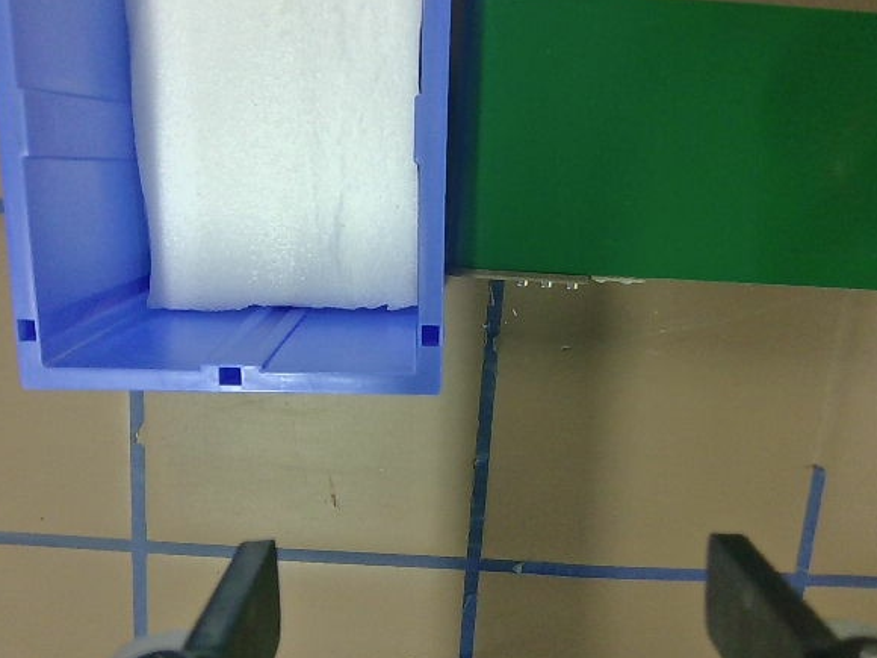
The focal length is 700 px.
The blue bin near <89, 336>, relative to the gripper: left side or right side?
left
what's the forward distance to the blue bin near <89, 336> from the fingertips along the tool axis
21.4 centimetres
